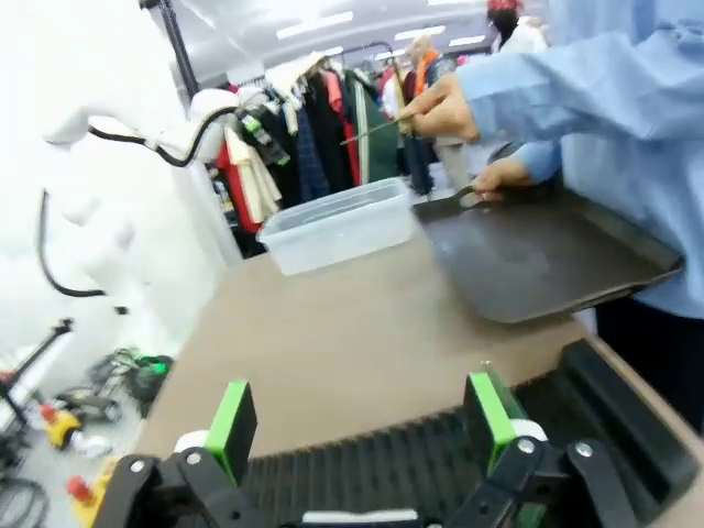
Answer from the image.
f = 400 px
the depth at the spot at pixel (x=351, y=22)? (in m)
=> 4.79 m
How far do you reckon the spot at pixel (x=220, y=230) is from the spot at pixel (x=216, y=64)? (in m)
=> 3.85 m
Measure how much further back the spot at pixel (x=66, y=213) is relative to the spot at pixel (x=328, y=422). (in m)
=> 0.37 m
In this picture, how far from the camera is the spot at pixel (x=216, y=64)? (in m)
=> 4.79 m
depth check: the spot at pixel (x=362, y=271) beyond the spot at pixel (x=220, y=230)?
=> no
